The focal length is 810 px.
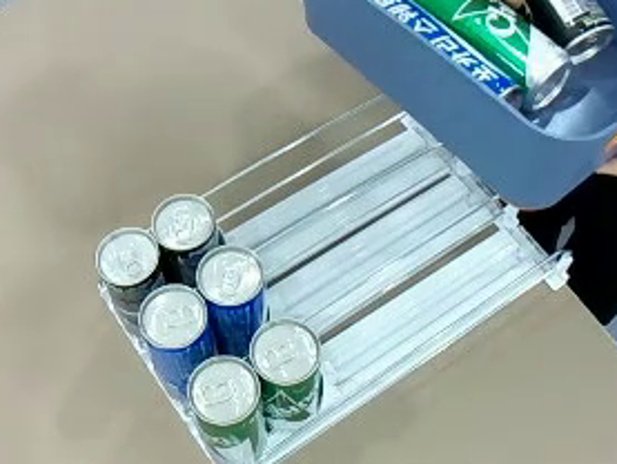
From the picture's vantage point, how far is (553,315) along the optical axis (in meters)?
0.74

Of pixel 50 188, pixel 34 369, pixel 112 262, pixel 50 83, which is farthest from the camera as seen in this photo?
pixel 50 83

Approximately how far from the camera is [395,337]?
72.3 cm

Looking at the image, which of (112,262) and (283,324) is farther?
(112,262)

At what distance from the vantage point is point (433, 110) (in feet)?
1.85

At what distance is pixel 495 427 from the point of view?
0.68 metres

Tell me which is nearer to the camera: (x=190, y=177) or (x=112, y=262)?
(x=112, y=262)

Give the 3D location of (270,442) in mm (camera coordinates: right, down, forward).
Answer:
(-34, 179, 668)

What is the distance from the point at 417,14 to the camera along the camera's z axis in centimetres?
57.6

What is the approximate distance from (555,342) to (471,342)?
0.08 meters

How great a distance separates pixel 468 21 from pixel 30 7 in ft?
2.02

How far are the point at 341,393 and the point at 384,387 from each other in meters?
0.04

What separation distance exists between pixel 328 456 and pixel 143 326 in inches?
8.08

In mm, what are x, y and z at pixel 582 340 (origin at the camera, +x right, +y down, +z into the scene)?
(259, 100, 725)

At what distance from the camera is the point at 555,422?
68.5 cm

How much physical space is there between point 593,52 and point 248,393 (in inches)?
14.18

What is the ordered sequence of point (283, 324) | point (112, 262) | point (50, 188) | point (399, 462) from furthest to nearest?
point (50, 188) > point (399, 462) > point (112, 262) > point (283, 324)

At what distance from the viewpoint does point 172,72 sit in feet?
2.90

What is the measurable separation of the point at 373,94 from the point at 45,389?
0.46 m

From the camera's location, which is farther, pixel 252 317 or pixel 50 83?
pixel 50 83

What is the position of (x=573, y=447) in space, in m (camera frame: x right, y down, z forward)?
(0.238, 0.190, 0.674)

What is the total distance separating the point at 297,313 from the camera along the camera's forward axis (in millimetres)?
736

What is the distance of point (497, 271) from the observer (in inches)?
29.86
